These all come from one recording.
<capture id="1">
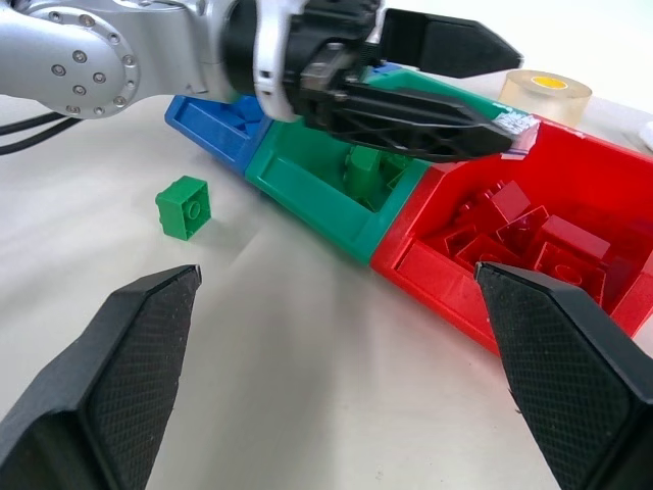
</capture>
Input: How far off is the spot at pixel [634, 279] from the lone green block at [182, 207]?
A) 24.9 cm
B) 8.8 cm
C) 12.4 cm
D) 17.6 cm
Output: A
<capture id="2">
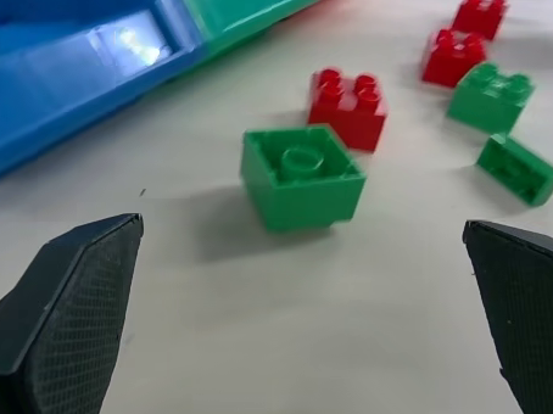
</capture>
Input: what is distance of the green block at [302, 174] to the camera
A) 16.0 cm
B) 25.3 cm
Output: A
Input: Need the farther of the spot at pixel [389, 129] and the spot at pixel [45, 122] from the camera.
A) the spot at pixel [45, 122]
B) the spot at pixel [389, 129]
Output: B
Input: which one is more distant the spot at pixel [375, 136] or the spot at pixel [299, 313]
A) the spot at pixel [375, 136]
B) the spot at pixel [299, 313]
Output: A
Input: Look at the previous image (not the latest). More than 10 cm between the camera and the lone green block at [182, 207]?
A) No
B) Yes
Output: B
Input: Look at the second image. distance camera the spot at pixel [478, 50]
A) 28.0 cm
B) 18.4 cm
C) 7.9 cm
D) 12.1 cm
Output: A
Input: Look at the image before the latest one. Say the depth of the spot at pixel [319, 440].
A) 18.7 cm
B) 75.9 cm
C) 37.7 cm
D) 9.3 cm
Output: A
